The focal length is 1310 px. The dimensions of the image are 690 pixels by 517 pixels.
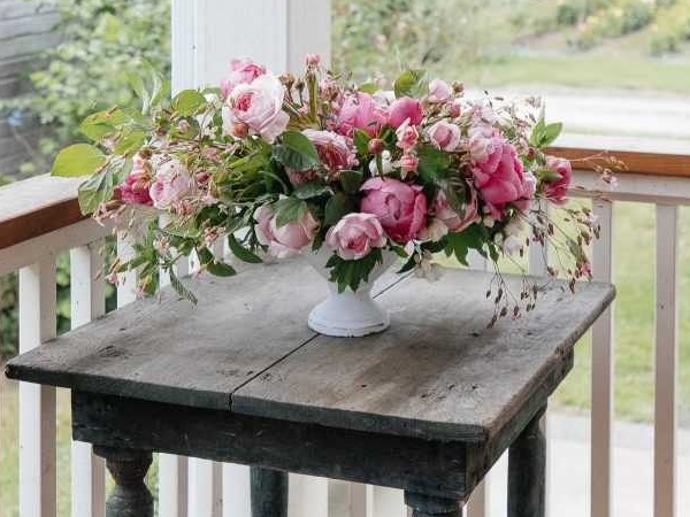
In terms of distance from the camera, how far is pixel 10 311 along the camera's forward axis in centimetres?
327

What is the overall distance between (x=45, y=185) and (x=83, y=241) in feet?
0.29

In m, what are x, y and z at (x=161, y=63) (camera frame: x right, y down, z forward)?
(-0.52, -0.55, 3.69)

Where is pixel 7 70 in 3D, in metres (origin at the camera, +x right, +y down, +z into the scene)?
(-0.78, -0.44, 3.03)

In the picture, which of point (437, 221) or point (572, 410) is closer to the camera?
point (437, 221)

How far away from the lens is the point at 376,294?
172 cm

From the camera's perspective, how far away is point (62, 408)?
3.50 metres

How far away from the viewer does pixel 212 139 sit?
141 centimetres

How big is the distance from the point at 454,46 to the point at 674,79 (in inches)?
36.0

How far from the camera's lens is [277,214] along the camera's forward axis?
4.49 ft

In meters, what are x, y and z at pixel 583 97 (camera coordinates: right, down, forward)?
(1.00, -0.68, 5.51)

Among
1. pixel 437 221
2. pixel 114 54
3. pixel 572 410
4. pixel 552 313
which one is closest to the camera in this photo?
pixel 437 221

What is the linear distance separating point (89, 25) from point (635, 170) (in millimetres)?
1839

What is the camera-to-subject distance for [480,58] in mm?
5490

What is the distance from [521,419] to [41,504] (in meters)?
0.62

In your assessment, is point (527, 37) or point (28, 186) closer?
point (28, 186)

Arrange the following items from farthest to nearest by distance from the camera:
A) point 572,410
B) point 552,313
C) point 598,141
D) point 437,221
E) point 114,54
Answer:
point 572,410 → point 114,54 → point 598,141 → point 552,313 → point 437,221

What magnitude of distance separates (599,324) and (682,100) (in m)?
3.57

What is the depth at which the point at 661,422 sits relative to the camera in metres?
2.03

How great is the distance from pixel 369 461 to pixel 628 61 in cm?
438

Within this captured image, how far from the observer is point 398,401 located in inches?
52.7

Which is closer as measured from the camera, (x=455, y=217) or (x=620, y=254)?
(x=455, y=217)

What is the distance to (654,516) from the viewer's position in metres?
2.05
